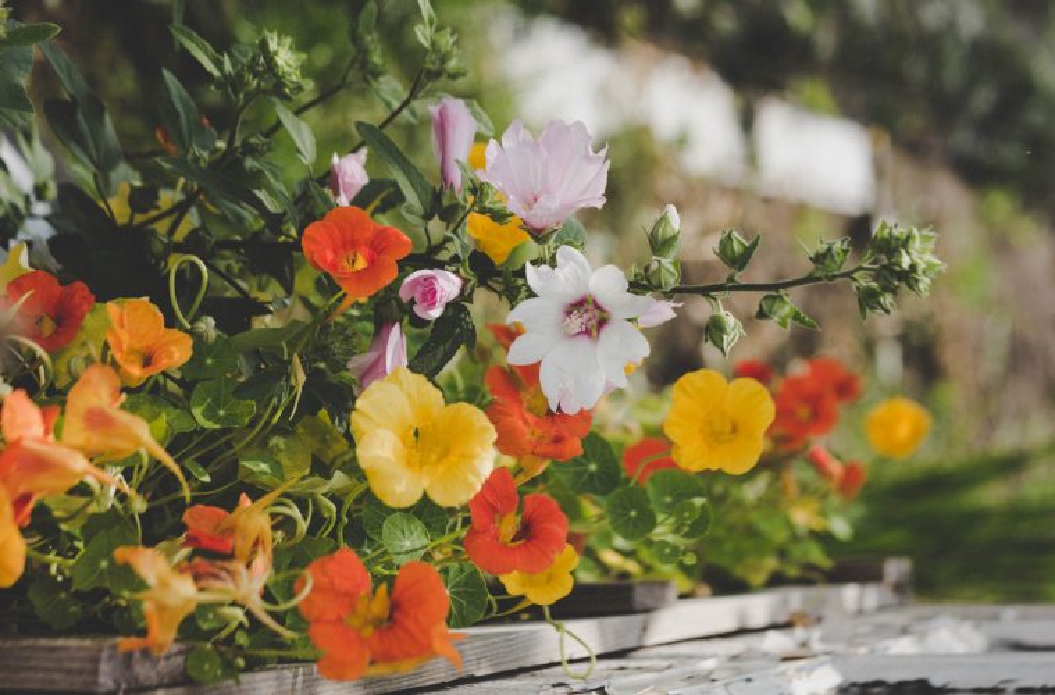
> From the viewpoint of this shot, is the white flower at [578, 330] under 1 metre away?
Yes
> How far away does the point at [541, 149] sit from the point where this was shot (metres)? Answer in a sentence.
From the look of it, the point at [541, 149] is 0.712 metres from the camera.
> Let me know the depth of the green stem at [769, 285]. (Unit: metres) Answer in a sentence.
The distance from the camera to the green stem at [769, 285] is 0.705 metres.
> Say the depth of the yellow nasturtium flower at [420, 442]. (Unit: metres) Answer in a sentence.
The camera sees the yellow nasturtium flower at [420, 442] at a depth of 0.683 metres.
> Seen from the camera, which is farther off, the point at [6, 218] or the point at [342, 242]? Answer in a sentence.
Given the point at [6, 218] and the point at [342, 242], the farther one from the lens is the point at [6, 218].
> Straight-line distance, the green stem at [769, 285] to the white flower at [578, 330] (metres)? Answer in a sentence.
The direct distance between the green stem at [769, 285] and the white flower at [578, 330] works out to 0.082 metres.
> Based on this photo, what's the distance between the point at [342, 242] and the orange nasturtium flower at [375, 617] (metres)? Answer in a sentence.
The Euclidean distance from the point at [342, 242] to the orange nasturtium flower at [375, 617] measures 0.156 metres.
